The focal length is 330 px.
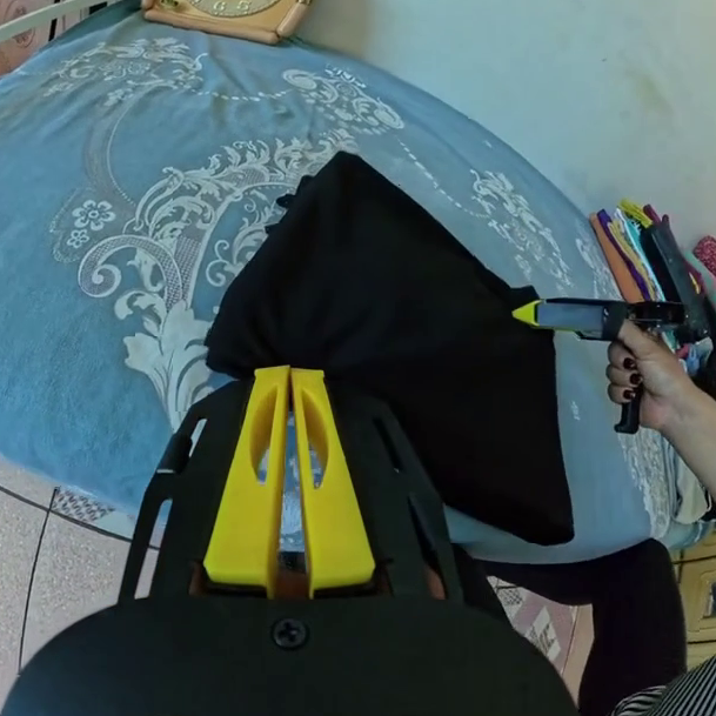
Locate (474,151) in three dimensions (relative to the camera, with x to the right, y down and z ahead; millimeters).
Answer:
(366, -607, 860)

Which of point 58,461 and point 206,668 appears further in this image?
point 58,461

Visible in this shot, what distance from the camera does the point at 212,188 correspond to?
377 millimetres

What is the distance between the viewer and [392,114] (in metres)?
0.738

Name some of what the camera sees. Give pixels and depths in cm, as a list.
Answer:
- blue bedspread (14, 280): 21.2 cm

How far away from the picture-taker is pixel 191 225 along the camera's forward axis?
336mm

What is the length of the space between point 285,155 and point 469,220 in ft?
1.251

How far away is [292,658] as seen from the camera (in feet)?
0.129

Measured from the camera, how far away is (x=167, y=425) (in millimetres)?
241

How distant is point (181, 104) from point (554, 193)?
1.271 m

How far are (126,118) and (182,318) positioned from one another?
421 millimetres

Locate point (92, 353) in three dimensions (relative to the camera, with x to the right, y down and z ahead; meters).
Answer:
(-0.235, -0.009, 0.232)

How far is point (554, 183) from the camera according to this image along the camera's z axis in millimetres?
1190

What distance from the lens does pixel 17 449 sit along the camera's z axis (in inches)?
7.09

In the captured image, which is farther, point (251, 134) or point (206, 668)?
point (251, 134)

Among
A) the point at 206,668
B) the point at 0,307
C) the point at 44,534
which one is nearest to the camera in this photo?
the point at 206,668

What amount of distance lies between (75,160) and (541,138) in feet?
4.756

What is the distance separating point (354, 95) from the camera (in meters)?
0.704
